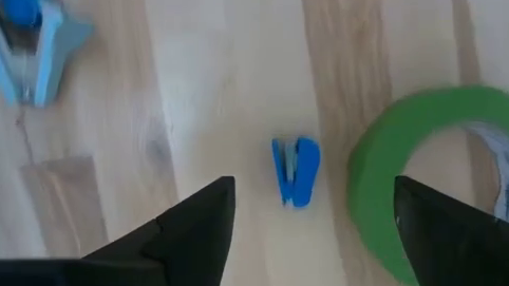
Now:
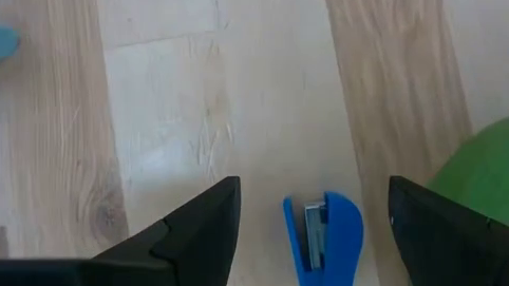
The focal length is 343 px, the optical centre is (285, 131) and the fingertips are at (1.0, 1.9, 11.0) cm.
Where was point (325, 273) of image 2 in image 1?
[296, 183]
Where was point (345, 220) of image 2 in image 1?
[309, 153]
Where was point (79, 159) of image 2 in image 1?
[138, 112]
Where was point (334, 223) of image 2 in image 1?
[302, 154]
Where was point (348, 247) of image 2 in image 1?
[310, 167]
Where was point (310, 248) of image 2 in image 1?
[288, 168]
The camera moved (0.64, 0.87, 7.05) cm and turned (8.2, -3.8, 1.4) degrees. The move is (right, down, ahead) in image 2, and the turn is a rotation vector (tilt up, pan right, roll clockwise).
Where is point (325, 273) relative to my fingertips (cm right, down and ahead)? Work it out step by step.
In image 1: (296, 183)
Lens distortion: small
With the camera's turn undone = (296, 183) rotated by (-8.2, 3.8, -1.4) degrees = (322, 234)
Shift in y = 234 - 273 = -39 px
Pixels from centre = 234 - 131 = 103 px
Depth = (focal length * move down - pixels from centre * move ahead) / shift = (343 * 0.87 - 103 * 7.05) / (-39) = (298.41 - 726.15) / (-39) = -427.74 / (-39) = 11.0 cm
Right of the camera = (x - centre x) * depth / focal length = (325 - 285) * 11.0 / 343 = 1.3 cm
Down from the camera = (y - centre y) * depth / focal length = (273 - 131) * 11.0 / 343 = 4.6 cm
From the fingertips = (right, down, depth) - fingertips = (1.3, 4.6, 11.0) - (1.0, 1.9, 11.0) = (0.3, 2.7, 0.0) cm
Is that point where the fingertips would close? no
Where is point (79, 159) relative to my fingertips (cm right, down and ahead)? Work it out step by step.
In image 1: (138, 112)
Lens distortion: small
With the camera's turn undone = (138, 112) rotated by (-8.2, 3.8, -1.4) degrees = (164, 164)
Shift in x = 164 - 79 = 85 px
Pixels from centre = 164 - 285 = -121 px
Depth = (focal length * move right - pixels from centre * move ahead) / shift = (343 * 0.64 - (-121) * 7.05) / 85 = (219.52 - (-853.05)) / 85 = 1072.57 / 85 = 12.6 cm
Right of the camera = (x - centre x) * depth / focal length = (79 - 285) * 12.6 / 343 = -7.6 cm
Down from the camera = (y - centre y) * depth / focal length = (159 - 131) * 12.6 / 343 = 1.0 cm
From the fingertips = (right, down, depth) - fingertips = (-7.6, 1.0, 12.6) - (1.0, 1.9, 11.0) = (-8.6, -0.9, 1.6) cm
Is that point where the fingertips would close? no
